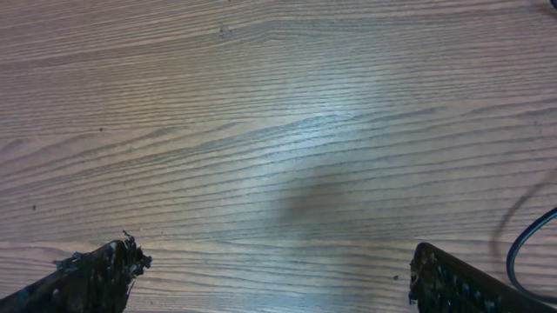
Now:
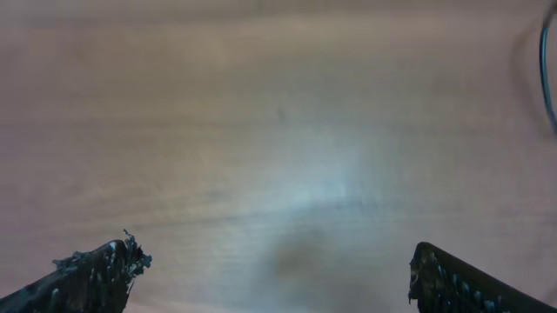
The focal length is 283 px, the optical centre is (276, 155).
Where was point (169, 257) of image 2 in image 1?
[123, 198]
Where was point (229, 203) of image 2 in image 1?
[176, 136]
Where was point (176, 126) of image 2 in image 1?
[107, 56]
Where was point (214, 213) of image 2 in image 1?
[162, 148]
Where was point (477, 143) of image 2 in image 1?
[454, 34]
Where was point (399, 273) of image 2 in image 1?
[360, 190]
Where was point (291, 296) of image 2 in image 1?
[250, 224]
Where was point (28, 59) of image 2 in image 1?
out of view
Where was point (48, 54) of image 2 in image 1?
out of view
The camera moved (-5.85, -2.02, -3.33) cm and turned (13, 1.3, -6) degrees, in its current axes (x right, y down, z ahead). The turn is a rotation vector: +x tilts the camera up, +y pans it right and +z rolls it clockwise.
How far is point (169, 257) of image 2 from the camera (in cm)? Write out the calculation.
Match in image 1: (123, 198)
Lens distortion: small
With the camera's turn undone = (123, 198) rotated by (-13, -1.3, 6) degrees = (98, 250)
Disparity in x = 98 - 169 = -71 px
Pixels from centre = 98 - 276 = -178 px
Depth = (focal length * move right - pixels from centre * move ahead) / disparity = (283 * (-5.85) - (-178) * (-3.33)) / (-71) = (-1655.55 - 592.74) / (-71) = -2248.29 / (-71) = 31.7 cm
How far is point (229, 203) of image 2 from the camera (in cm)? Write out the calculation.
Match in image 1: (176, 136)
Lens distortion: small
With the camera's turn undone = (176, 136) rotated by (-13, -1.3, 6) degrees = (167, 190)
Disparity in x = 167 - 229 = -62 px
Pixels from centre = 167 - 276 = -109 px
Depth = (focal length * move right - pixels from centre * move ahead) / disparity = (283 * (-5.85) - (-109) * (-3.33)) / (-62) = (-1655.55 - 362.97) / (-62) = -2018.52 / (-62) = 32.6 cm
